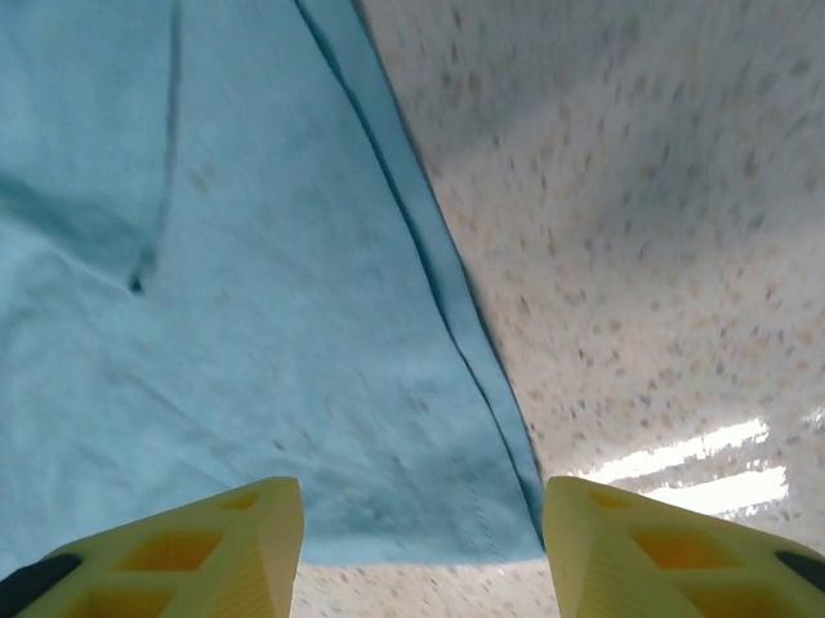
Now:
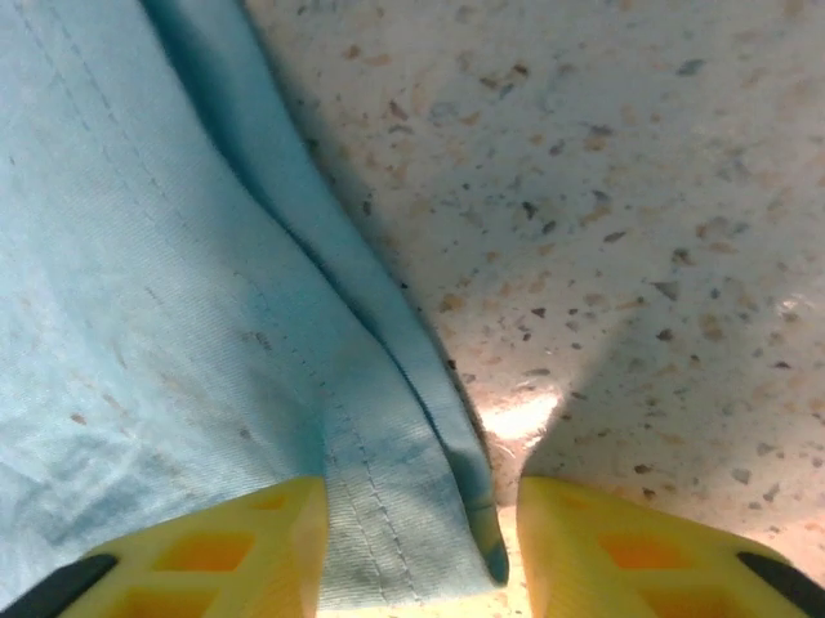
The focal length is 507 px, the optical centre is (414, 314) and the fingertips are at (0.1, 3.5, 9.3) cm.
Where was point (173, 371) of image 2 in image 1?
[359, 420]
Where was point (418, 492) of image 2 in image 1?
[500, 498]
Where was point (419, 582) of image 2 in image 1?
[499, 550]
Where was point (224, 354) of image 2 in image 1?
[395, 412]
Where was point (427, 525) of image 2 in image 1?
[505, 517]
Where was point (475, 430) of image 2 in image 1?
[535, 462]
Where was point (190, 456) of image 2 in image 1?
[354, 473]
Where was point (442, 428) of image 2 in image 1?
[517, 461]
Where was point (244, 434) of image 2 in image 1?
[395, 461]
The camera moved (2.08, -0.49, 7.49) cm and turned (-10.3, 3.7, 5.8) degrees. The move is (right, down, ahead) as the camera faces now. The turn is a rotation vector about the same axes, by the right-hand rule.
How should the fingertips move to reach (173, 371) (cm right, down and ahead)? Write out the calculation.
Match in image 1: (359, 420)
Lens distortion: small
With the camera's turn undone = (359, 420) rotated by (10.3, -3.7, -5.8) degrees = (333, 335)
Disparity in x = 333 - 173 = 160 px
Pixels from centre = 333 - 414 = -81 px
Depth = (focal length * move right - pixels from centre * move ahead) / disparity = (507 * 2.08 - (-81) * 7.49) / 160 = (1054.56 - (-606.69)) / 160 = 1661.25 / 160 = 10.4 cm
Right of the camera = (x - centre x) * depth / focal length = (173 - 414) * 10.4 / 507 = -4.9 cm
Down from the camera = (y - centre y) * depth / focal length = (371 - 314) * 10.4 / 507 = 1.2 cm
From the fingertips = (right, down, depth) - fingertips = (-4.9, 1.2, 10.4) - (0.1, 3.5, 9.3) = (-5.0, -2.3, 1.1) cm
If I closed now, would that point be between the fingertips? no
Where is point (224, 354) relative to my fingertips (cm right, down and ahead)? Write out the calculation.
Match in image 1: (395, 412)
Lens distortion: small
With the camera's turn undone = (395, 412) rotated by (10.3, -3.7, -5.8) degrees = (368, 323)
Disparity in x = 368 - 224 = 144 px
Pixels from centre = 368 - 414 = -46 px
Depth = (focal length * move right - pixels from centre * move ahead) / disparity = (507 * 2.08 - (-46) * 7.49) / 144 = (1054.56 - (-344.54)) / 144 = 1399.1 / 144 = 9.7 cm
Right of the camera = (x - centre x) * depth / focal length = (224 - 414) * 9.7 / 507 = -3.6 cm
Down from the camera = (y - centre y) * depth / focal length = (354 - 314) * 9.7 / 507 = 0.8 cm
From the fingertips = (right, down, depth) - fingertips = (-3.6, 0.8, 9.7) - (0.1, 3.5, 9.3) = (-3.7, -2.7, 0.4) cm
If I closed now, would that point be between the fingertips? no
